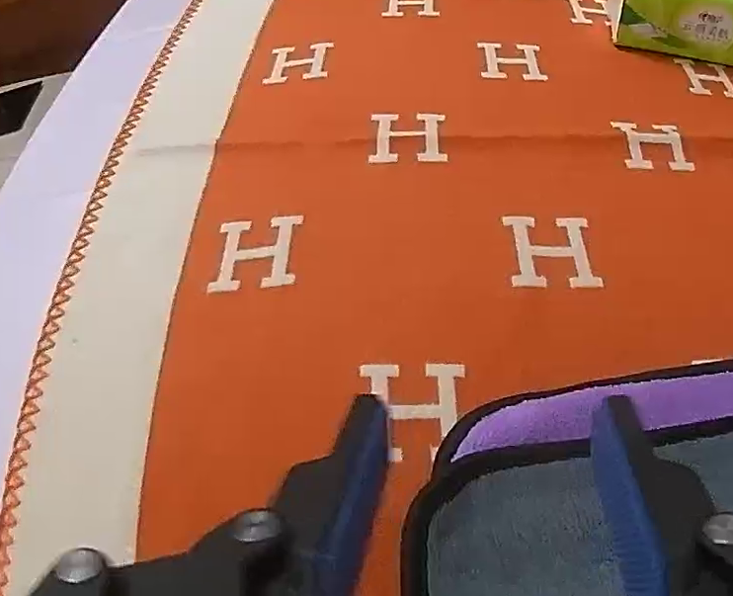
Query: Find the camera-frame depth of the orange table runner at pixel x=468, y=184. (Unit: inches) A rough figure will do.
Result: 13
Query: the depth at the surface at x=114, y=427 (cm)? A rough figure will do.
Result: 26
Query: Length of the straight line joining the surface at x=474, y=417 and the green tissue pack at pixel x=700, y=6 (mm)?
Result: 336
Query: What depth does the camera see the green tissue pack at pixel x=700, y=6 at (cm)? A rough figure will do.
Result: 35
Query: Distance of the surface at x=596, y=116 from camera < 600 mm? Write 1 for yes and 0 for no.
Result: 1
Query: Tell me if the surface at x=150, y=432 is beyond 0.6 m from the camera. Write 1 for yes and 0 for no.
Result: 0
